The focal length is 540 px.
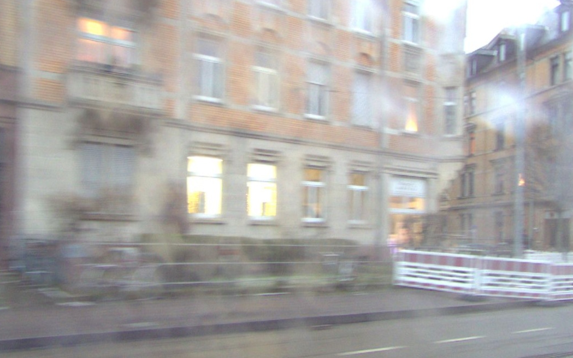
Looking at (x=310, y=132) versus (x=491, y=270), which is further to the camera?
(x=310, y=132)

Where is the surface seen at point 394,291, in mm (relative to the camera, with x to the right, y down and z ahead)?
(2936, 2984, 15084)

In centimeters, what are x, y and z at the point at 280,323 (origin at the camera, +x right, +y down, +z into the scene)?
(-11, 255, 976)

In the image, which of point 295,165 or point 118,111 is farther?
point 295,165

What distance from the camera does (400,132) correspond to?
24.9m

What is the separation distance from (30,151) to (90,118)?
211 centimetres

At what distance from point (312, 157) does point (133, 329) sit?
48.1 feet

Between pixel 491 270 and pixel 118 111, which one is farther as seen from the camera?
pixel 118 111

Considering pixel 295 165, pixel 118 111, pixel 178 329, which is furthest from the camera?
pixel 295 165

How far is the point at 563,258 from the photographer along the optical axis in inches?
578

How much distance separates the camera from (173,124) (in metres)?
18.1

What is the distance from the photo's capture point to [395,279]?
50.4ft

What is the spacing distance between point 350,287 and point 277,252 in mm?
2547

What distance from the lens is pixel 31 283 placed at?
11.8 meters

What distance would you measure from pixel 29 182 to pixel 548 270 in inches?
568

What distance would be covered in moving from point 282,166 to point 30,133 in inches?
369

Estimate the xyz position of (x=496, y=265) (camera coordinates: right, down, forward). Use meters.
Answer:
(5.26, 2.14, 14.32)

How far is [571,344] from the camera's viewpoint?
13.9m

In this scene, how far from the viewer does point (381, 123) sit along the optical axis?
24.4 m

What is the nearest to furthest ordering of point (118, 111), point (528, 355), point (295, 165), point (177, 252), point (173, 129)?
point (177, 252), point (528, 355), point (118, 111), point (173, 129), point (295, 165)

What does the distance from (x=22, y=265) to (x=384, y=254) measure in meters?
10.0

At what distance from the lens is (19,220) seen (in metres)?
14.8

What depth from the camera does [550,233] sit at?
14582mm
